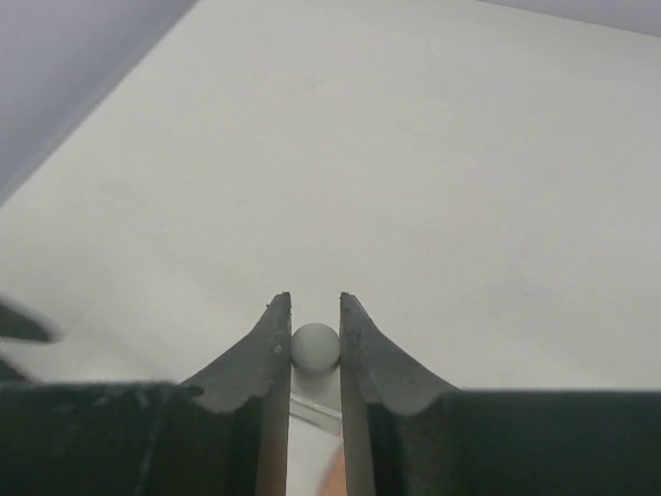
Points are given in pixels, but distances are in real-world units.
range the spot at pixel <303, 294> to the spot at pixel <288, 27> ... 43.7 centimetres
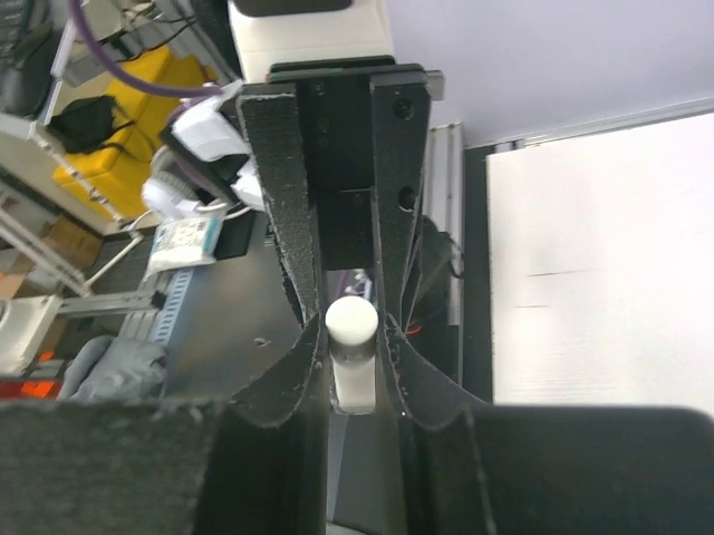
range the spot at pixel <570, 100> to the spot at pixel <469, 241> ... 25.4 centimetres
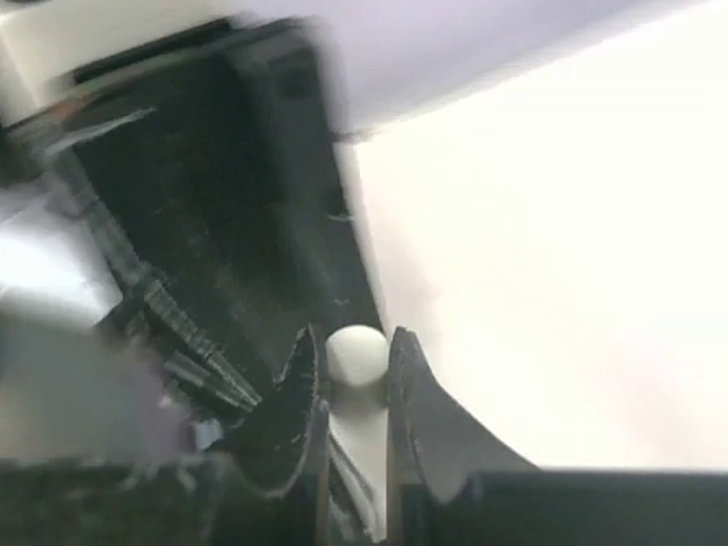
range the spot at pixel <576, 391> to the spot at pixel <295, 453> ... 42.4 centimetres
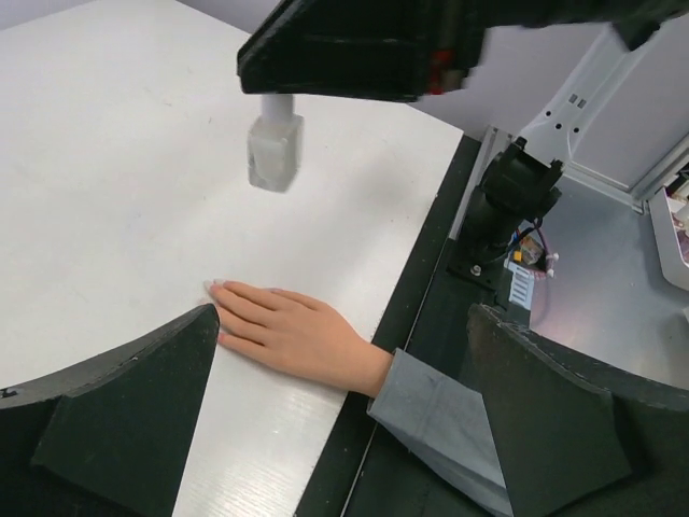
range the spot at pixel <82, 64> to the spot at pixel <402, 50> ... 65.4 centimetres
